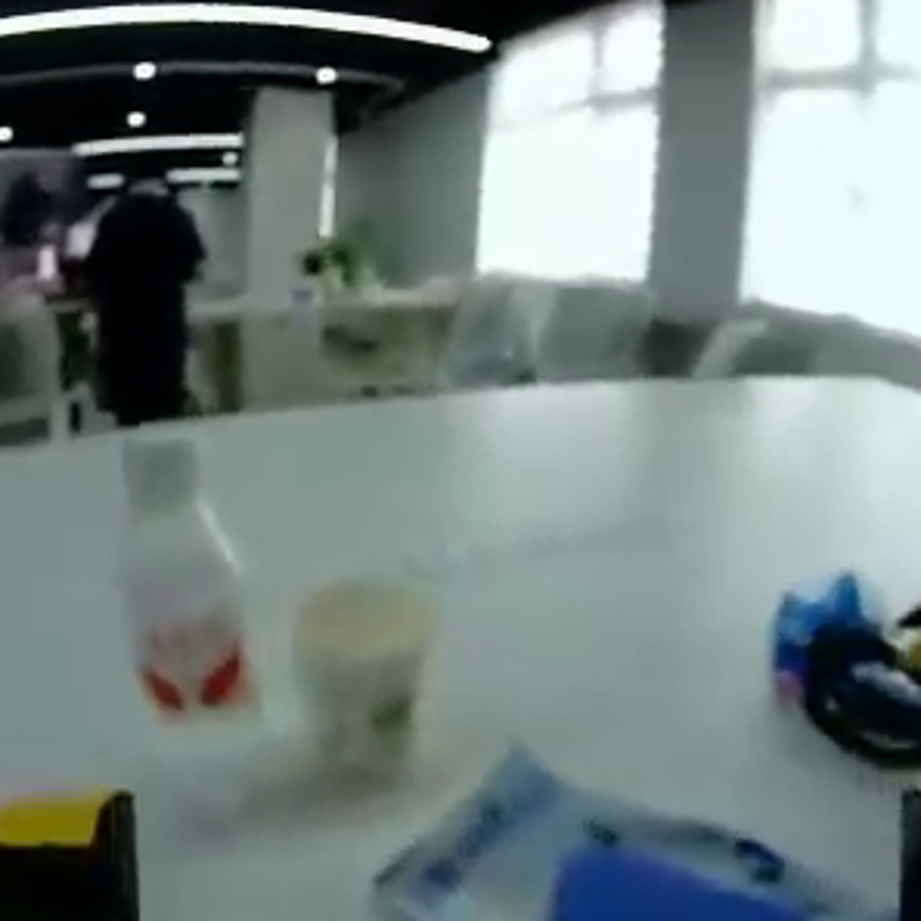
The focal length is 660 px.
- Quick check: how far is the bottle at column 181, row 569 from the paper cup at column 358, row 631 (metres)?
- 0.094 meters
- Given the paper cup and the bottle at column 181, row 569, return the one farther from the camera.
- The paper cup
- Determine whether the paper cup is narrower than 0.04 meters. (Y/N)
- N
